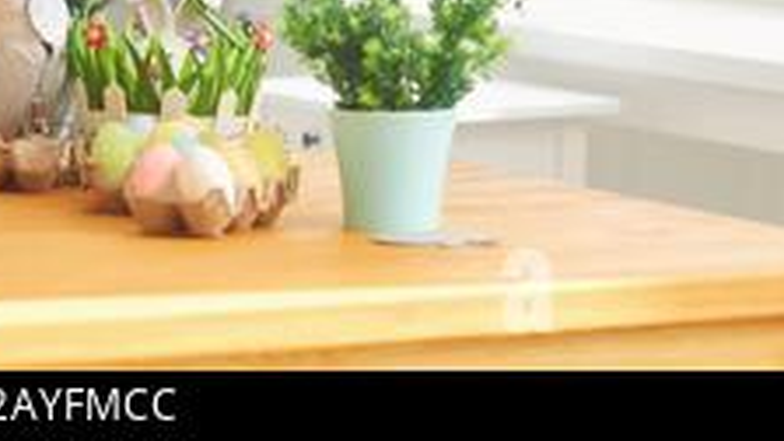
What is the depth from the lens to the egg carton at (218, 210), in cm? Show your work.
Edges: (127, 204), (296, 195)
Real span across the line of sight ≈ 13.8 cm
Span in pixels = sqrt((296 - 127)^2 + (204 - 195)^2) = 169 px
Focal length ≈ 2780 px
Distance = focal length * real span / span in pixels = 2780 * 13.8 / 169 = 227.0 cm
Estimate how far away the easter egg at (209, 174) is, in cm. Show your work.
Edges: (175, 180), (235, 180)
Real span across the line of sight ≈ 4.9 cm
Span in pixels = 235 - 175 = 60 px
Distance = focal length * real span / span in pixels = 2780 * 4.9 / 60 = 227.0 cm
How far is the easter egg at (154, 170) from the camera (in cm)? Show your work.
Edges: (167, 142), (140, 198)
Real span across the line of sight ≈ 5.1 cm
Span in pixels = sqrt((167 - 140)^2 + (198 - 142)^2) = 62 px
Distance = focal length * real span / span in pixels = 2780 * 5.1 / 62 = 228.7 cm
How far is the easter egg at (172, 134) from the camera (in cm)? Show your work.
Edges: (151, 135), (200, 135)
Real span across the line of sight ≈ 4.1 cm
Span in pixels = 200 - 151 = 49 px
Distance = focal length * real span / span in pixels = 2780 * 4.1 / 49 = 232.6 cm
